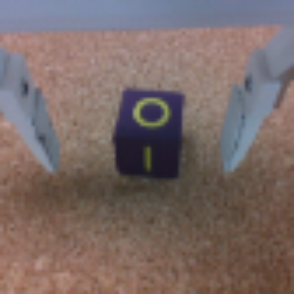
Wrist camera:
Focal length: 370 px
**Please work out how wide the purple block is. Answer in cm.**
about 3.2 cm

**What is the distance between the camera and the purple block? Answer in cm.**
about 18.5 cm

